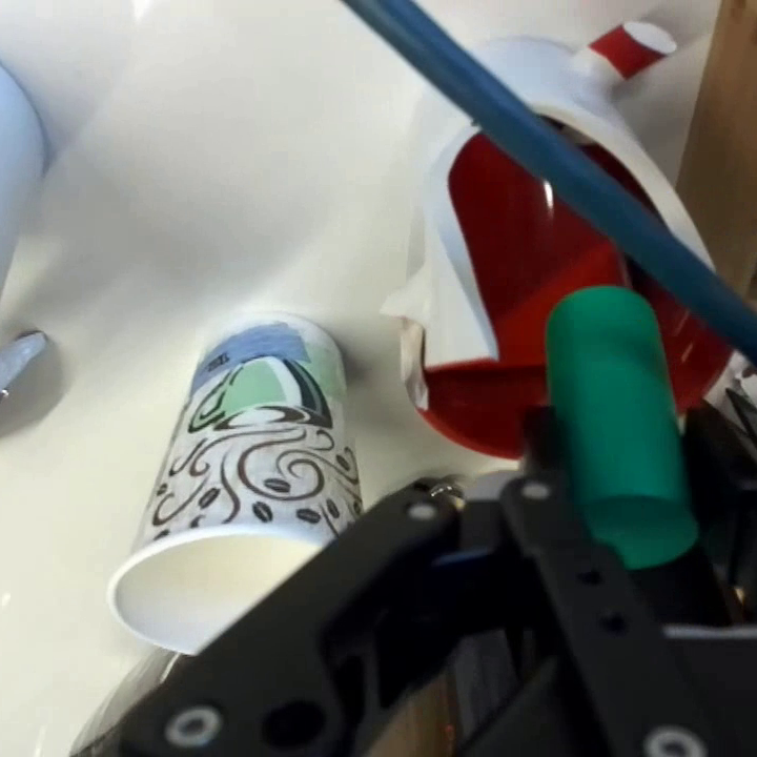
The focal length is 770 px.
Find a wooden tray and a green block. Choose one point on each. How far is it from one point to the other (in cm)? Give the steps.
Wooden tray: at (739, 126), depth ≈ 24.0 cm
Green block: at (616, 389), depth ≈ 16.6 cm
Gap in the image plane ≈ 9.6 cm
Depth gap = 24.0 - 16.6 = 7.4 cm
Straight-line distance = √(gap in the image plane² + depth gap²) = √(9.6² + 7.4²) = 12.1 cm
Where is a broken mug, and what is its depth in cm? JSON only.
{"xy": [504, 236], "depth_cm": 21.5}
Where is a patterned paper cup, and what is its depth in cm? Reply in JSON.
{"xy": [259, 462], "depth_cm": 25.6}
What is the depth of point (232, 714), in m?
0.081
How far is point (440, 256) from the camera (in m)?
0.181
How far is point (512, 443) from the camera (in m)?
0.225
